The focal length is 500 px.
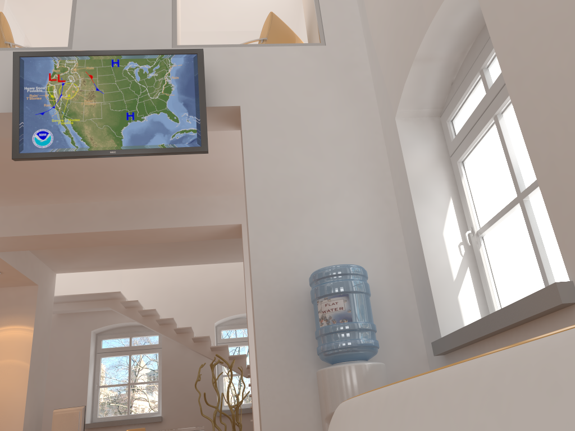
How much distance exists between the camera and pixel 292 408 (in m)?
3.10

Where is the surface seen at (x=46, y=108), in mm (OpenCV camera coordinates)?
(-1760, -783, 3643)

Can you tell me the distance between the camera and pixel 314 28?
4.39 meters

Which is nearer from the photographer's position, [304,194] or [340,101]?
[304,194]

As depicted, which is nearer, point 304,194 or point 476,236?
point 476,236

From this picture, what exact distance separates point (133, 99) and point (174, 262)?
5.16m

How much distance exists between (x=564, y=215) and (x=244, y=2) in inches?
138

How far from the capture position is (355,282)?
3009 millimetres

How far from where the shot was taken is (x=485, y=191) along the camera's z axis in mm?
3482

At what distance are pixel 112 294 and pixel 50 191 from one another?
10.7 feet

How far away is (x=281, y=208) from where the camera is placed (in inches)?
143

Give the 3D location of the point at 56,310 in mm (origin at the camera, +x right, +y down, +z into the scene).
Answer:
(-4078, 1674, 8811)

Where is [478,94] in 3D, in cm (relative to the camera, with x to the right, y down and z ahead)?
(137, -87, 358)

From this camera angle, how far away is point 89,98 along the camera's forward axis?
369cm

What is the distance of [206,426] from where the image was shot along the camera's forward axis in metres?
8.86

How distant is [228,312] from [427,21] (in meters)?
7.63

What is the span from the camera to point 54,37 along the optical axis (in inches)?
162

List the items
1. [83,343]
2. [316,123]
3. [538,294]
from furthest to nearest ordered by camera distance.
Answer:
[83,343] > [316,123] > [538,294]

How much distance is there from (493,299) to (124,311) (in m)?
7.28

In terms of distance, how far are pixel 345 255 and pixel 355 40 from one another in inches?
78.5

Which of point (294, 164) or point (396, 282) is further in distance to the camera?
point (294, 164)

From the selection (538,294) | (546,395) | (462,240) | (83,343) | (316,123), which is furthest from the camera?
(83,343)

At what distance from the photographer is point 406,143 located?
11.8 feet
